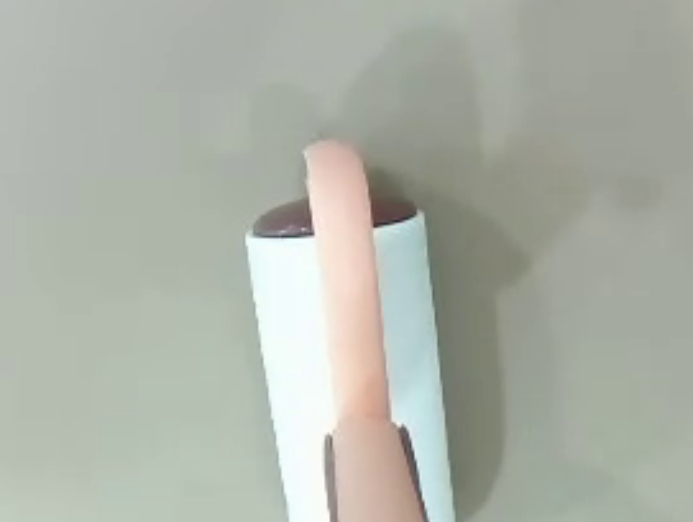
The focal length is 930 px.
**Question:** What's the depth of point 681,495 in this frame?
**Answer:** 24.8 cm

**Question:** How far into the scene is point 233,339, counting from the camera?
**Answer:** 28.3 cm

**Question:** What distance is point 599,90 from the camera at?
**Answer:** 22.9 cm

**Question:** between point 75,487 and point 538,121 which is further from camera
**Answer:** Point 75,487

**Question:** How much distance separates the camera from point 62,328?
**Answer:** 30.5 cm

